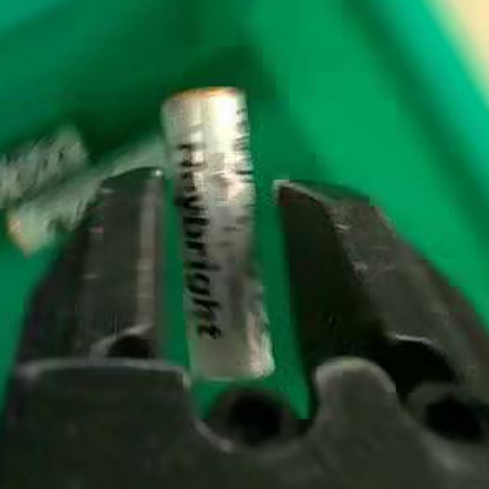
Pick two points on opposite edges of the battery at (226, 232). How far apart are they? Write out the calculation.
Physical size ≈ 1.3 cm
Edge pixels: (182, 238), (253, 230)
Apparent size = √((253 - 182)² + (238 - 230)²) = 71 px
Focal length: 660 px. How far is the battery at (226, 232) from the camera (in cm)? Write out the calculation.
Distance = focal length · physical size / apparent size = 660 · 1.3 / 71 = 12.1 cm
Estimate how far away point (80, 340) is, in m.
0.071
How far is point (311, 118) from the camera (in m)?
0.188
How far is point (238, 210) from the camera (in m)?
0.121
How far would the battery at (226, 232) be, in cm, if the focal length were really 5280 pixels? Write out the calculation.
Distance = focal length · physical size / apparent size = 5280 · 1.3 / 71 = 96.7 cm
